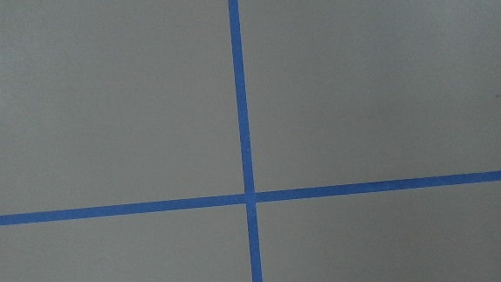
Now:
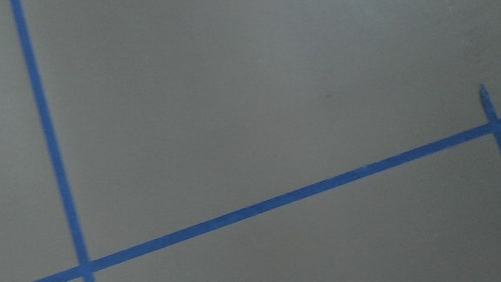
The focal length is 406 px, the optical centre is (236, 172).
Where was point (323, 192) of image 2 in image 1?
[472, 183]
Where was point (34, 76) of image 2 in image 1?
[238, 15]
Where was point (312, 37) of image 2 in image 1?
[499, 39]
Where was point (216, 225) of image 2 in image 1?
[370, 189]
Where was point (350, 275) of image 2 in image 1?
[477, 261]
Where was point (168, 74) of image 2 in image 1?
[359, 42]
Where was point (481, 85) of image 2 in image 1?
out of view
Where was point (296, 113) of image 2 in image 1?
[466, 106]
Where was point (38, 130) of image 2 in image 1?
[233, 65]
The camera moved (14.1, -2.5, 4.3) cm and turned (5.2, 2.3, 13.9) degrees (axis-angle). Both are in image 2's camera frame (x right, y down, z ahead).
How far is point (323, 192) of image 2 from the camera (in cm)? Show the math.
Same point in image 1: (472, 183)
Lens distortion: small
Without the rotation = (472, 183) rotated by (-5.2, -2.3, -13.9) degrees = (451, 165)
Disparity in x = 451 − 323 = 128 px
Pixels from centre = 451 − 236 = 215 px
Depth = (focal length × move right − pixels from centre × move ahead) / disparity = (406 × 14.1 − 215 × 4.3) / 128 = (5724.6 − 924.5) / 128 = 4800.1 / 128 = 37.5 cm
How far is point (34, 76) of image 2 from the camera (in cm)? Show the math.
Same point in image 1: (238, 15)
Lens distortion: small
Without the rotation = (238, 15) rotated by (-5.2, -2.3, -13.9) degrees = (190, 61)
Disparity in x = 190 − 34 = 156 px
Pixels from centre = 190 − 236 = -46 px
Depth = (focal length × move right − pixels from centre × move ahead) / disparity = (406 × 14.1 − (-46) × 4.3) / 156 = (5724.6 − (-197.8)) / 156 = 5922.4 / 156 = 38.0 cm
